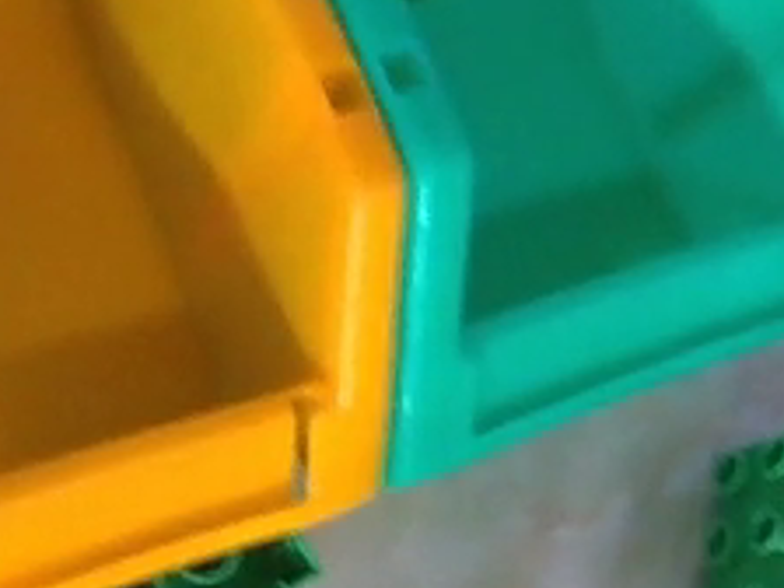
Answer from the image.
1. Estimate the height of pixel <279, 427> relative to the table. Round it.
0.05 m.
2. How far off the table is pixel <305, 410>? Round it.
0.05 m.
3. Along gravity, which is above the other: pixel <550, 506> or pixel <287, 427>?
Pixel <287, 427>.
